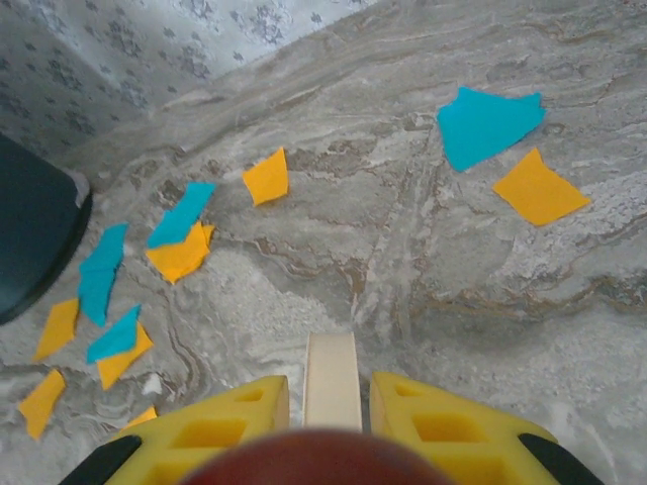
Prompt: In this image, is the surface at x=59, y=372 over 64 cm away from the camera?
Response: No

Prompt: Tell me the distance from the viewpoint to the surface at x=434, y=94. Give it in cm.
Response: 34.9 cm

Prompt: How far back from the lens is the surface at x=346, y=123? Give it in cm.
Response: 38.2 cm

